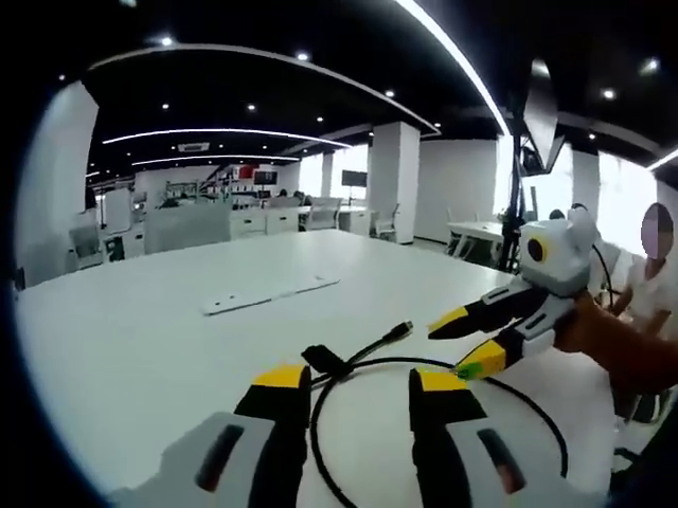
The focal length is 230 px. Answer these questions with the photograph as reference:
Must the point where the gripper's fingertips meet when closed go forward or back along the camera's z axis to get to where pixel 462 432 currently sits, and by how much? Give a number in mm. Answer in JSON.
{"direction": "back", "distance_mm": 73}

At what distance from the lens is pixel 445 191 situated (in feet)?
15.826

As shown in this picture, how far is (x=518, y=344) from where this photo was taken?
13.6 centimetres

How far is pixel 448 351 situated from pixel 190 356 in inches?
13.57

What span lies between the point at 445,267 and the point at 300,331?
492 millimetres

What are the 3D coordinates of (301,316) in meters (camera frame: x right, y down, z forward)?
(-0.086, 0.090, 0.344)

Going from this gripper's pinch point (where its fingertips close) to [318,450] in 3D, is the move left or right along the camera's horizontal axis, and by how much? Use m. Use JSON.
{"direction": "left", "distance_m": 0.028}

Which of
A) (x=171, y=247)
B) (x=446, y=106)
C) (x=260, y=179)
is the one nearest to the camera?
(x=171, y=247)

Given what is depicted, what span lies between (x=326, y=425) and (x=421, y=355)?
0.503 feet

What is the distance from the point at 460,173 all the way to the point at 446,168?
15.04 inches

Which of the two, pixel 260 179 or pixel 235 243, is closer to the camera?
pixel 235 243

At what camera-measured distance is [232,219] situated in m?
2.001

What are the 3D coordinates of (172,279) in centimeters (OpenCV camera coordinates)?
(-46.6, 4.9, 42.6)

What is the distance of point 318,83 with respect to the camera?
274.0cm

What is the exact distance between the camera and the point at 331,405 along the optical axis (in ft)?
0.600

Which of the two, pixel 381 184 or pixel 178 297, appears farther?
pixel 381 184

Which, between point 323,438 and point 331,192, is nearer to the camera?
point 323,438

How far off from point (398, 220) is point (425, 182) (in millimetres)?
1613

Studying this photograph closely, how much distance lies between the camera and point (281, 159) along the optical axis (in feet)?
18.987

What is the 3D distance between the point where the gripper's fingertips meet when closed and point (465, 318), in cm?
14.2

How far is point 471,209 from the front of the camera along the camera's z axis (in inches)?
173.90

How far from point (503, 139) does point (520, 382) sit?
16.912ft

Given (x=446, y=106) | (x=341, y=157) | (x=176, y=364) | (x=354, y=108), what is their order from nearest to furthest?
(x=176, y=364) < (x=446, y=106) < (x=354, y=108) < (x=341, y=157)

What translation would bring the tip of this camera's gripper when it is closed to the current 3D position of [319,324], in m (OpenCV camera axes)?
(-0.052, 0.046, 0.202)

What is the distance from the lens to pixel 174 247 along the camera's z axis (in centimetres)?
74.9

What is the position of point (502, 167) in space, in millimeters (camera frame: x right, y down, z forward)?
(3096, -1957, 3649)

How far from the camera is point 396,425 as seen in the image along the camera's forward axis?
16.0cm
